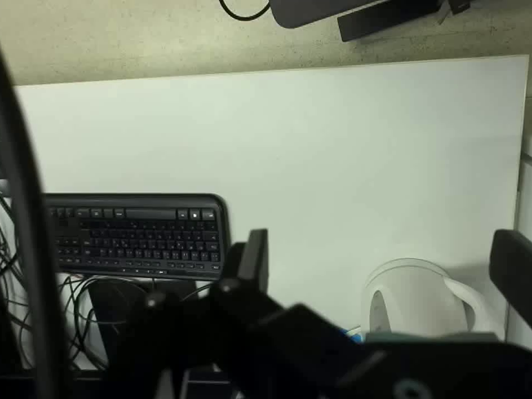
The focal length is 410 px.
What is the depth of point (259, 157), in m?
0.69
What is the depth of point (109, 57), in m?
1.49
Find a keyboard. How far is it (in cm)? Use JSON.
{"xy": [127, 234], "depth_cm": 74.2}
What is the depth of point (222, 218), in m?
0.71
